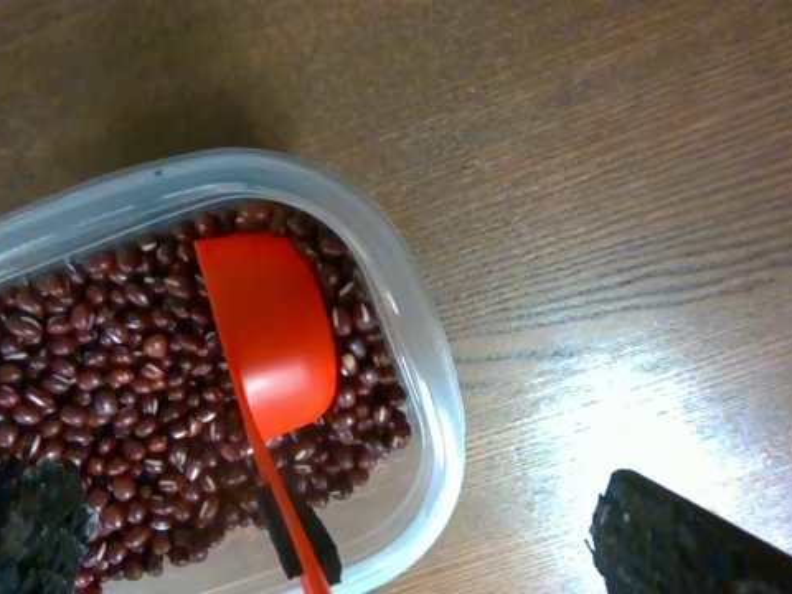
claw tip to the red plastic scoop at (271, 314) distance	6 centimetres
